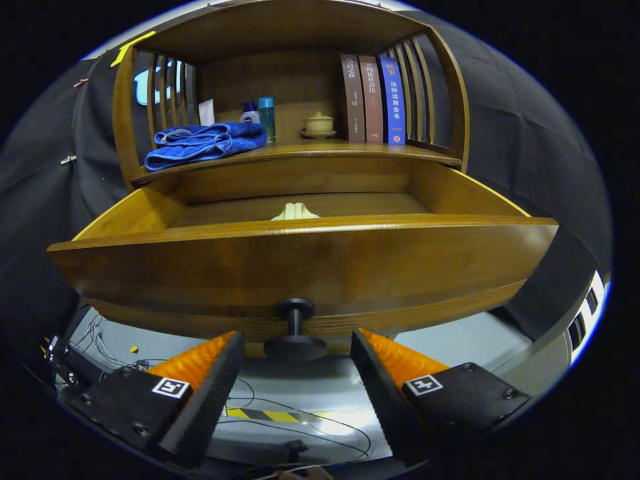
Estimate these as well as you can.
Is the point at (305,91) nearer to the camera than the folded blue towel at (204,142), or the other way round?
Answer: the folded blue towel at (204,142)
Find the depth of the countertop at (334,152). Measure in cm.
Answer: 26.0 cm
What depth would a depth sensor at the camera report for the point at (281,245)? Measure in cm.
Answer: 11.0 cm
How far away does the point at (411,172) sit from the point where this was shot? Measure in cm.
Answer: 40.7 cm
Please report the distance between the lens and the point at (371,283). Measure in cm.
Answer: 13.0 cm
